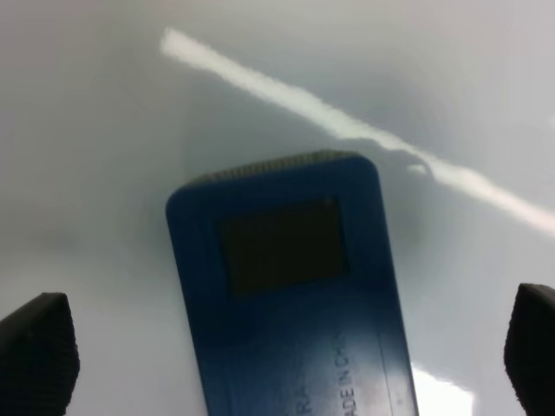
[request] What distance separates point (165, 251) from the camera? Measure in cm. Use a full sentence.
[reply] The range from the camera to point (165, 251) is 16.2 centimetres.
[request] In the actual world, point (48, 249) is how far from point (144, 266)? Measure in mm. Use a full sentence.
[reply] From point (48, 249) to point (144, 266) it is 29 millimetres.
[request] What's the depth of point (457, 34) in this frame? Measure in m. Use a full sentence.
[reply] From the viewpoint of this photo, point (457, 34) is 0.157 metres away.
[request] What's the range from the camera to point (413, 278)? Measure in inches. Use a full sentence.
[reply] Relative to the camera, point (413, 278) sits at a depth of 6.5 inches.
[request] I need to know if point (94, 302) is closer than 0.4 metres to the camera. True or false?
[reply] true
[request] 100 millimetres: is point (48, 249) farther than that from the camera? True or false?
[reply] true
